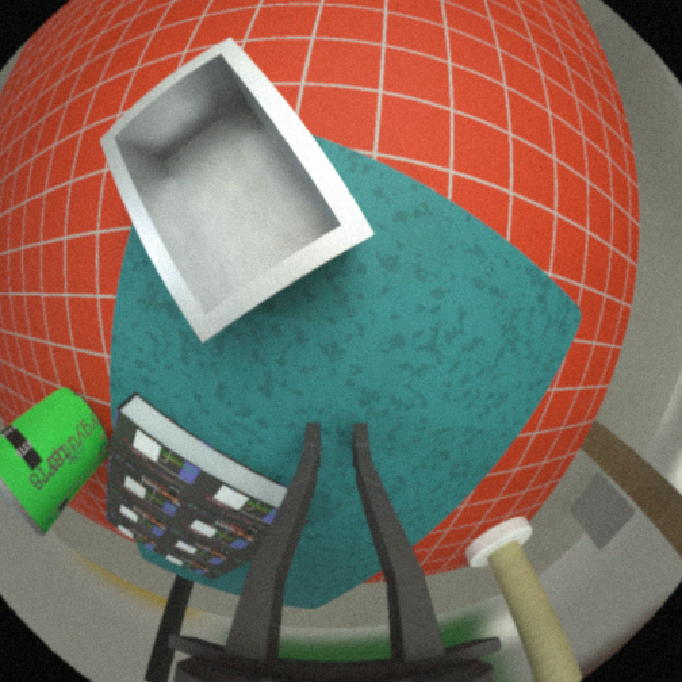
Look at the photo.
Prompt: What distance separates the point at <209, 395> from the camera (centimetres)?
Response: 14.0 centimetres

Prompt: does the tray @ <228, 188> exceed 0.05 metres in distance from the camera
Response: Yes

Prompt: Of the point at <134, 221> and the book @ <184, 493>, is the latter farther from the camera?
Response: Yes

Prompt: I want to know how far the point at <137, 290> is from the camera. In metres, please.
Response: 0.118 metres

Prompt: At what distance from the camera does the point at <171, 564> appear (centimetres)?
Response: 22.8 centimetres

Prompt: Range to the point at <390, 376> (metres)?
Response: 0.142 metres

